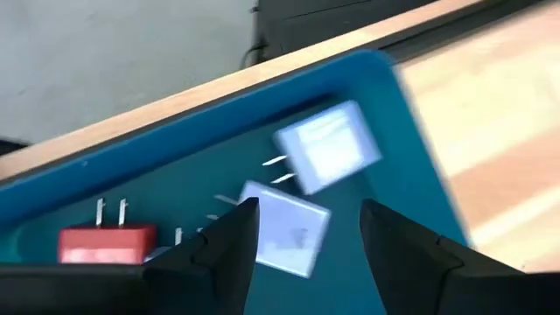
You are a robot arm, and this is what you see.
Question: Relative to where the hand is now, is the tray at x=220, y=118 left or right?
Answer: left

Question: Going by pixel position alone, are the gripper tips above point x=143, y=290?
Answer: yes

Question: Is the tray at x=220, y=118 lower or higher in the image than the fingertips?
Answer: higher

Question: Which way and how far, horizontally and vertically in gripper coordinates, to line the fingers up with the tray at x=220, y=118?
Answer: left: 4.4 cm; up: 2.4 cm

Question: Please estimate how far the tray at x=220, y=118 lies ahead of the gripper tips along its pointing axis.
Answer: roughly 5.5 cm

